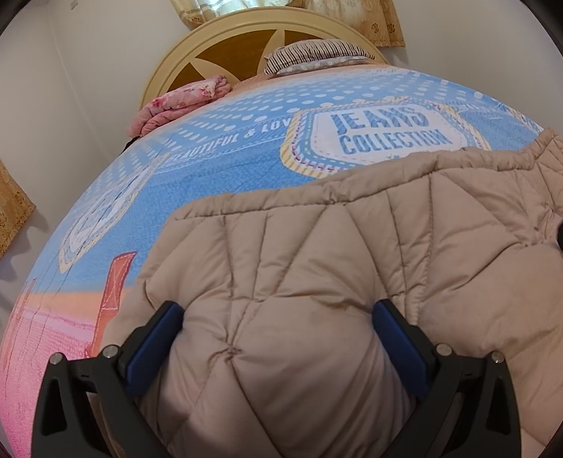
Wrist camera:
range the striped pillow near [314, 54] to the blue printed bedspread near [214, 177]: 1157 mm
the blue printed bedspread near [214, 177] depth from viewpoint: 306 mm
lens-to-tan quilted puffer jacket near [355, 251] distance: 109 mm
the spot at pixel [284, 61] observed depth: 1004 mm
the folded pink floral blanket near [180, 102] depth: 916 mm
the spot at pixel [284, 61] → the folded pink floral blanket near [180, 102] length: 596 mm
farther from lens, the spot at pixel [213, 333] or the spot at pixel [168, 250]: The spot at pixel [168, 250]
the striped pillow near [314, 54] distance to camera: 979 mm
